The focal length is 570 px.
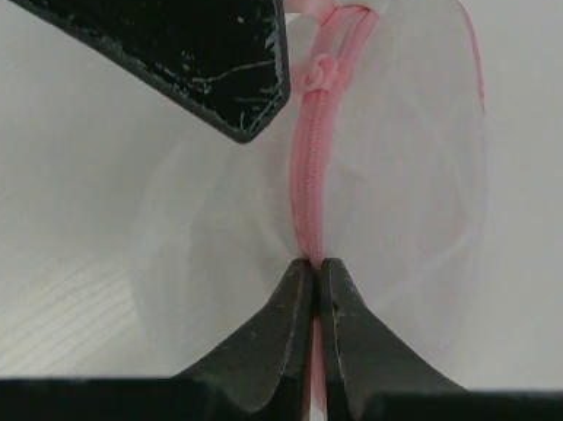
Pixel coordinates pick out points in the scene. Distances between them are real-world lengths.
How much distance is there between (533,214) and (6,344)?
0.28 m

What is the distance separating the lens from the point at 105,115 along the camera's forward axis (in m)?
0.29

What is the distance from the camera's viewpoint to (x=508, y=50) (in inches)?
13.73

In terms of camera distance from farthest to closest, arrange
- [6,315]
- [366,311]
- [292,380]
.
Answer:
[6,315]
[366,311]
[292,380]

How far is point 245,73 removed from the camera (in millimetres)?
94

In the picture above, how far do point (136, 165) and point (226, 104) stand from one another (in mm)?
199

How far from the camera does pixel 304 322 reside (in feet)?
0.34

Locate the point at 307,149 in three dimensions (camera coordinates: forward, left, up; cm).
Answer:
(14.0, -0.6, 1.5)

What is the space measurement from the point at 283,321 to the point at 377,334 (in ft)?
0.06

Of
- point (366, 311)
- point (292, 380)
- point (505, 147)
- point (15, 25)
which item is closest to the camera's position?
point (292, 380)

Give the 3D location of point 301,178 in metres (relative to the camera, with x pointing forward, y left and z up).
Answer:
(0.139, -0.005, 0.008)

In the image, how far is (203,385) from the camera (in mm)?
36

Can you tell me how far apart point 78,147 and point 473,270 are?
217 mm

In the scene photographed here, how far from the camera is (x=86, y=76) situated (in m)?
0.29

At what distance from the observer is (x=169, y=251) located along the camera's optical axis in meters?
0.27

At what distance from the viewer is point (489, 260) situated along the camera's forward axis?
12.53 inches

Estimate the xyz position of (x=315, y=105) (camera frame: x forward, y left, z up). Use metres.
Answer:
(0.144, -0.009, 0.027)

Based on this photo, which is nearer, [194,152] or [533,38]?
[194,152]

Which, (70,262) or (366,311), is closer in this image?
(366,311)

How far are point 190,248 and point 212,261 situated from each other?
0.01 m

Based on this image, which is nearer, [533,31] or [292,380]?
[292,380]

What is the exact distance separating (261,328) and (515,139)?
0.941 ft

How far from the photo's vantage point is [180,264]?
0.26 meters
